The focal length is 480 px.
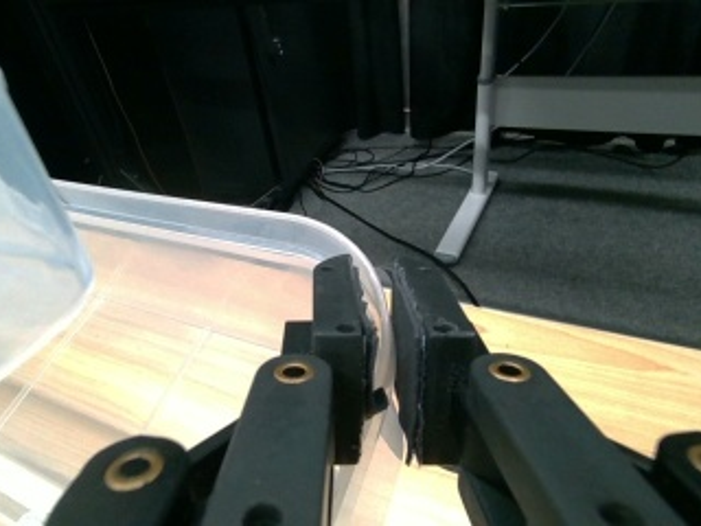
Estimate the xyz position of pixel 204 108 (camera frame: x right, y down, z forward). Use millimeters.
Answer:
(-436, -462, 1404)

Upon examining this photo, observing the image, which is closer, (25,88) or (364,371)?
(364,371)

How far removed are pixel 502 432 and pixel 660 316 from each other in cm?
129.0

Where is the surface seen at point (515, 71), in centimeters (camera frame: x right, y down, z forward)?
(53.7, -62.4, 156.6)

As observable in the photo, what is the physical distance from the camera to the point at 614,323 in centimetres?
113.7

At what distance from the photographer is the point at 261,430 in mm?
58

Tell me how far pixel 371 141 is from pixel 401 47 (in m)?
0.392

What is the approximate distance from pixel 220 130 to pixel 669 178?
143.9 centimetres

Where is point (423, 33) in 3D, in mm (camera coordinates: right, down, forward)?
(259, -812, 1693)

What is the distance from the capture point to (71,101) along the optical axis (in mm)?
1211

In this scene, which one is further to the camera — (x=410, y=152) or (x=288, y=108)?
(x=410, y=152)

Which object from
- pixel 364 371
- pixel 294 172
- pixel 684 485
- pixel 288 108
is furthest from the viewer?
pixel 294 172

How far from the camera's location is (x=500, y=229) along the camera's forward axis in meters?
1.458

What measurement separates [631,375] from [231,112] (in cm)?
134.4

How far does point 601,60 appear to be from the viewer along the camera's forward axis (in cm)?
151.7

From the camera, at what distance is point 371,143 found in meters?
2.010

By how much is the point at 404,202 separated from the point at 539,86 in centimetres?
52.9

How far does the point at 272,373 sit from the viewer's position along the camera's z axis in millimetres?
70

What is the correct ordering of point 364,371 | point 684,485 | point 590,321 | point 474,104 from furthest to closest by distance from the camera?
1. point 474,104
2. point 590,321
3. point 364,371
4. point 684,485

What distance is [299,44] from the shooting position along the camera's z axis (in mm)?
1494

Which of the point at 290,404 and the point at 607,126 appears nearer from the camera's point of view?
the point at 290,404

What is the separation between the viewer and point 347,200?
5.484ft

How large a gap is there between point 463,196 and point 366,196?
12.86 inches
